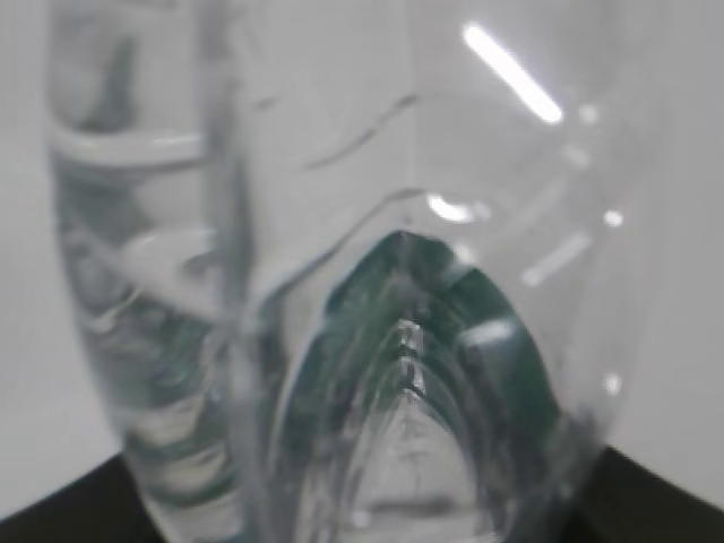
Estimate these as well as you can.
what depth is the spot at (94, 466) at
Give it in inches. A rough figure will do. 13 inches
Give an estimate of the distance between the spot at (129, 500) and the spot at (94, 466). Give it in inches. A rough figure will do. 12 inches
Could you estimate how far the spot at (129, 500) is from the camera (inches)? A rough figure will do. 3 inches
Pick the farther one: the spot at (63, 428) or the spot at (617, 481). the spot at (63, 428)
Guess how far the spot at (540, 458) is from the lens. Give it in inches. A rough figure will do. 3 inches
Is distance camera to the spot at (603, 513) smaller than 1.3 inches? no
